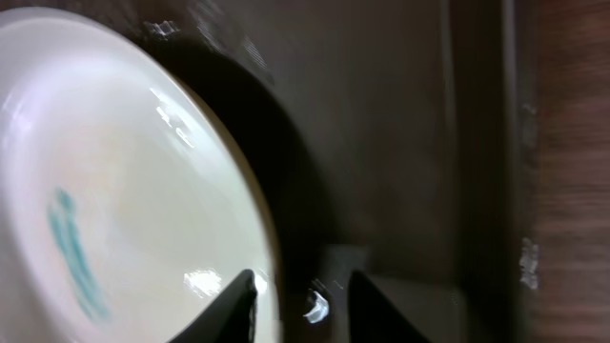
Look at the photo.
Where in the image do you see the tray, and how far from the camera (in m)? Don't guess: give "missing" if it isn't shown.
[400, 113], 0.09 metres
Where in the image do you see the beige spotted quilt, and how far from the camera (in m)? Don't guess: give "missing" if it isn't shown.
missing
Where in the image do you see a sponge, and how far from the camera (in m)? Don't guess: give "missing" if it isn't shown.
missing
